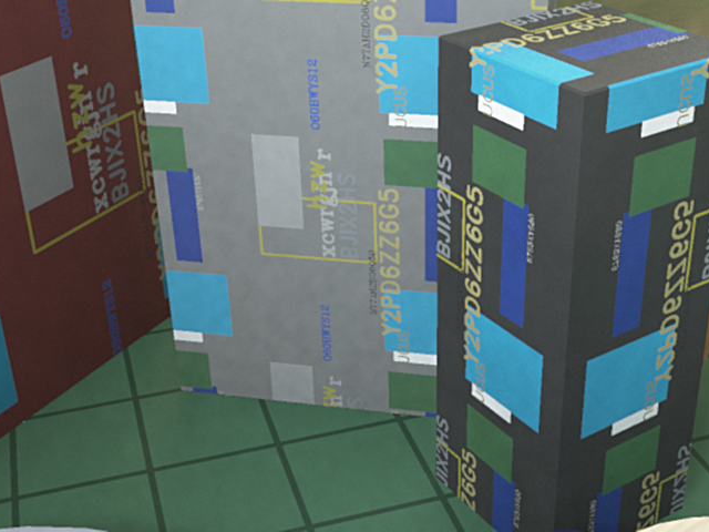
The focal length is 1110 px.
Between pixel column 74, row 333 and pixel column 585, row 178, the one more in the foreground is pixel column 585, row 178.
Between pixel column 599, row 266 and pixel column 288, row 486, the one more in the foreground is pixel column 599, row 266.
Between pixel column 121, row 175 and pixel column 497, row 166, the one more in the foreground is pixel column 497, row 166.
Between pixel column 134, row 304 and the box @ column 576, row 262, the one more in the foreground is the box @ column 576, row 262.
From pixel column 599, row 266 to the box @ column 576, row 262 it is 1.1 centimetres.
